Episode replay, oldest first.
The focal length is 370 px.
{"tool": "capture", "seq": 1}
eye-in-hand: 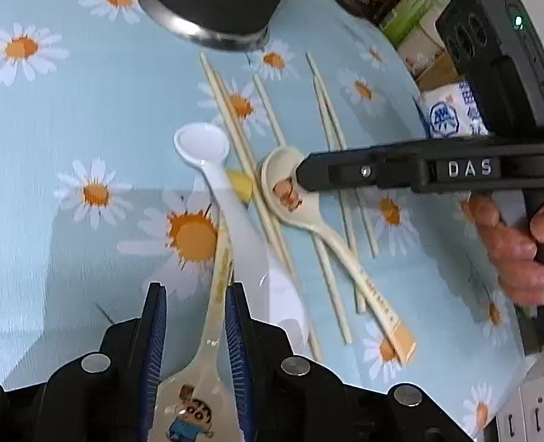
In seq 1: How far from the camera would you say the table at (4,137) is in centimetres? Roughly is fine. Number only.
15
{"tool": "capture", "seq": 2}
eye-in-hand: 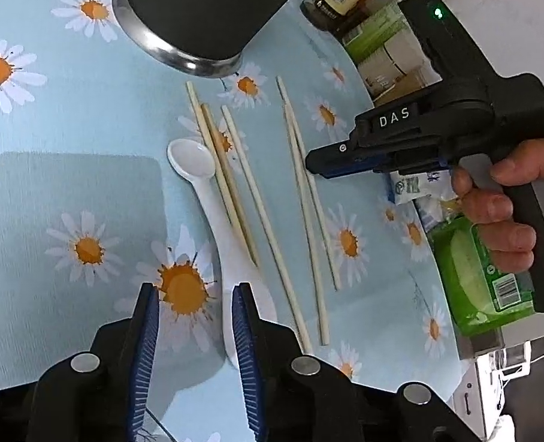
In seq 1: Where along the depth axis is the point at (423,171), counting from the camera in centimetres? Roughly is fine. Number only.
16
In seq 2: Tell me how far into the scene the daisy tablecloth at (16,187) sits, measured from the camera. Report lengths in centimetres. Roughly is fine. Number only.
14
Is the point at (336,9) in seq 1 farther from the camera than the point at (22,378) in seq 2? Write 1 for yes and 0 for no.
1
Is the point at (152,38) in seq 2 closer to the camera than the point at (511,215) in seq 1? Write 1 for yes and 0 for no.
0
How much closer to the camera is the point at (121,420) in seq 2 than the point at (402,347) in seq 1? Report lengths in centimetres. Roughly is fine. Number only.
15
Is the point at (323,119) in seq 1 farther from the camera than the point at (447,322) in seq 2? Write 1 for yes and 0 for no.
0
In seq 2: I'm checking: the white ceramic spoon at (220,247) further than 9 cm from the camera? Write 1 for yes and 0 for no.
1
